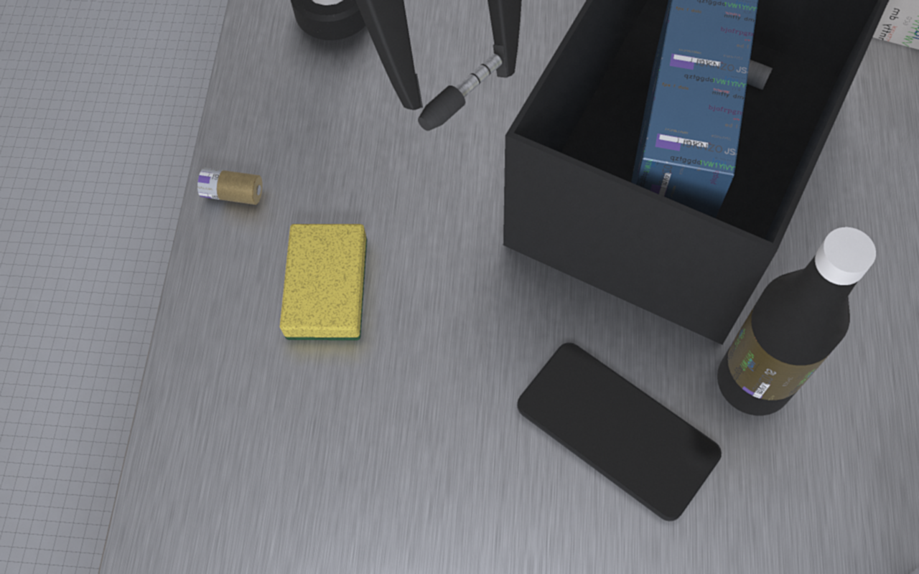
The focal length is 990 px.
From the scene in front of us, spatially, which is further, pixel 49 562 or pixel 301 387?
pixel 49 562

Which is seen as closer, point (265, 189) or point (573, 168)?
point (573, 168)

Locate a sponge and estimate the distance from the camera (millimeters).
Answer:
(324,282), 809 millimeters

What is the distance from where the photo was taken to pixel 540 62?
0.925m

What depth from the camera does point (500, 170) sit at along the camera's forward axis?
87.8cm

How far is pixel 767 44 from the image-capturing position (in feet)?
3.014

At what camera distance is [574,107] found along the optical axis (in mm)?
847

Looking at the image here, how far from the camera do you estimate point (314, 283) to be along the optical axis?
809 mm

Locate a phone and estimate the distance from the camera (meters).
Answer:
(619, 430), 0.767 meters

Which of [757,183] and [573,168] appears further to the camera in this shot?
[757,183]

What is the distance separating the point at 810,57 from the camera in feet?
2.968

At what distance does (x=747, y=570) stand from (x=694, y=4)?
1.384 ft

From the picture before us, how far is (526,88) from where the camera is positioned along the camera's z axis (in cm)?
91.4

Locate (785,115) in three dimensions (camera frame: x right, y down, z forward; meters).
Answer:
(0.294, -0.154, 0.889)

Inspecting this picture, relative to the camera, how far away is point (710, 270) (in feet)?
2.333

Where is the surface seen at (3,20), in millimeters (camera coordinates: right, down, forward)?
(-911, -532, 1971)

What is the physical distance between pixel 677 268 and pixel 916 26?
14.68 inches

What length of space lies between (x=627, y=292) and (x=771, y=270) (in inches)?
5.05

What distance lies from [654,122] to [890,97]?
0.329 m
